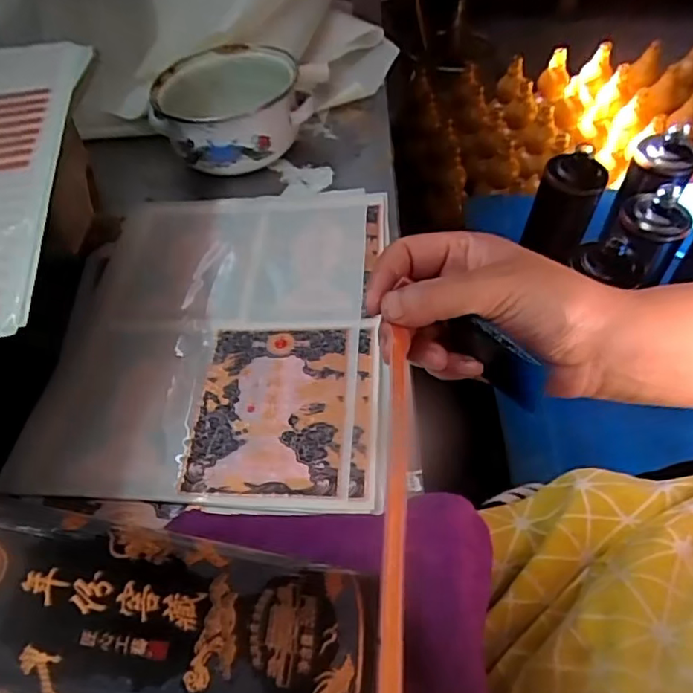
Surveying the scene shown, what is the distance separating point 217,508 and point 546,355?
0.198 metres

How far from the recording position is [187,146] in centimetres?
54.6

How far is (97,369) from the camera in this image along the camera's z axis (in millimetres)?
414

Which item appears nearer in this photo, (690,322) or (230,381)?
(690,322)

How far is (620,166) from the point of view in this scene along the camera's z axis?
48.33 inches

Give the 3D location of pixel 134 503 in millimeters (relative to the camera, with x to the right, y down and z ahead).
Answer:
(-126, 94, 336)

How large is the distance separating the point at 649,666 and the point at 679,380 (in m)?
0.140

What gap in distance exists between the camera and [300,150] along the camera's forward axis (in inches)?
23.63

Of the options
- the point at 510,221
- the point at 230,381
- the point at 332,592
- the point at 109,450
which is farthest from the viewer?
the point at 510,221

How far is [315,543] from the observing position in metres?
0.278

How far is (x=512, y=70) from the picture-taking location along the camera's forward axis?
4.659 feet

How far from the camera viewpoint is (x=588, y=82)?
1446 millimetres

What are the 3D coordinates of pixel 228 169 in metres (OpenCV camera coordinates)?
(-0.111, -0.165, 0.560)

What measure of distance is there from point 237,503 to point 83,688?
175 mm

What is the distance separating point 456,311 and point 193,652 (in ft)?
0.606

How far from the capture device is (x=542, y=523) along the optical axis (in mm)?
411

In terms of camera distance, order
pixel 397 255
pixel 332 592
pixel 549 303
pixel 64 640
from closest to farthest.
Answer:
pixel 64 640
pixel 332 592
pixel 549 303
pixel 397 255

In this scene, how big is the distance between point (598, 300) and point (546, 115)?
1136 mm

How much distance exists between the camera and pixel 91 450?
35.8 cm

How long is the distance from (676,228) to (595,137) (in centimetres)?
67.0

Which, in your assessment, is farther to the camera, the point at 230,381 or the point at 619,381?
the point at 230,381

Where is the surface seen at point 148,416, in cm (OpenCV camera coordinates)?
(-13.0, 4.6, 37.5)

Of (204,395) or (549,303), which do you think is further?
(204,395)
